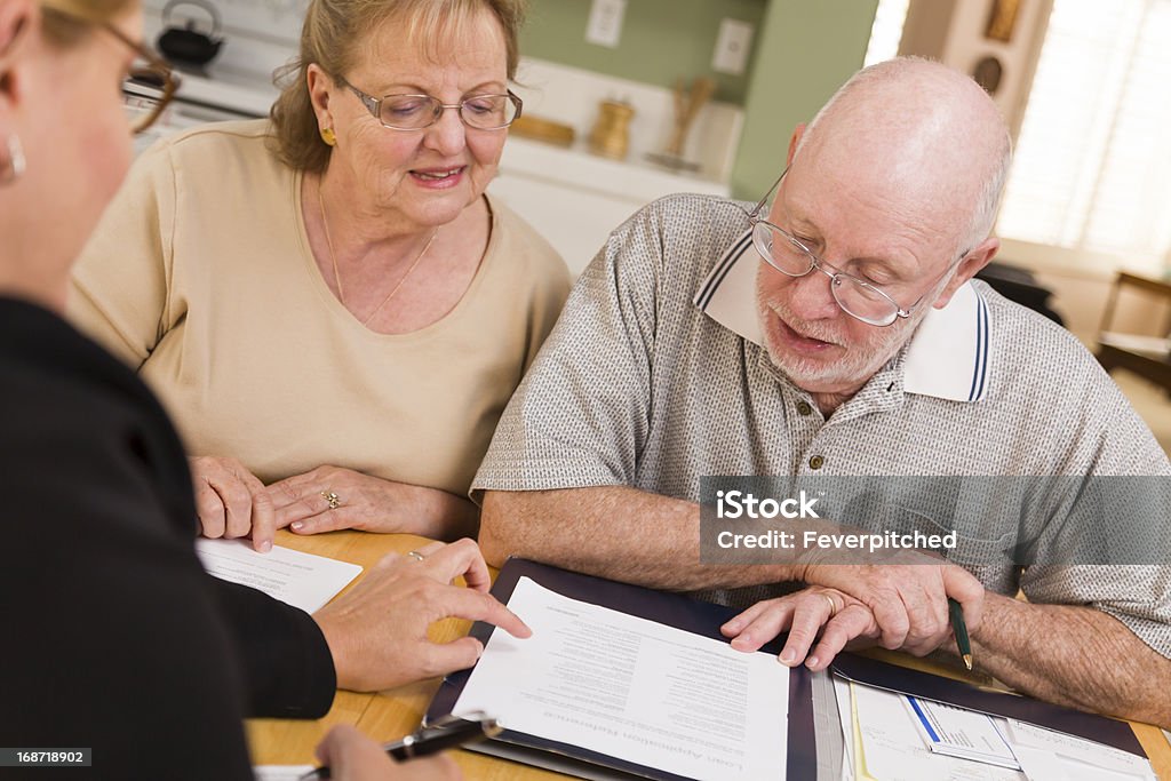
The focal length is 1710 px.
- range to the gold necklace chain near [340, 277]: 160.0cm
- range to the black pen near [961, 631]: 138.1cm
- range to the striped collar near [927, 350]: 152.3cm
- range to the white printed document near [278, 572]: 132.4cm
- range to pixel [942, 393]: 151.2cm
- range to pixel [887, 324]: 144.5cm
